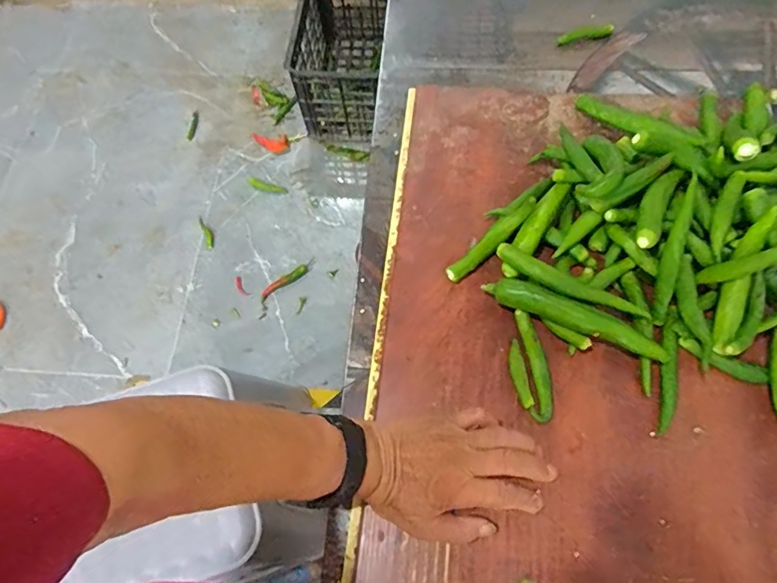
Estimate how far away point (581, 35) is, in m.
0.63
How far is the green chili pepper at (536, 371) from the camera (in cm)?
45.7
